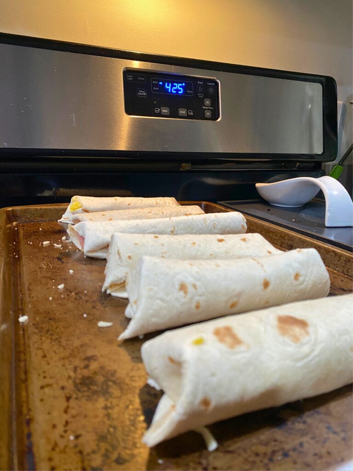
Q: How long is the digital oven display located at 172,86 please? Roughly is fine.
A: 9 cm
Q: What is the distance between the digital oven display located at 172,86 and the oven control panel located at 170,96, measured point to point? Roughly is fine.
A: 2 cm
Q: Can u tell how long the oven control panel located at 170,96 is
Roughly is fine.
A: 20 cm
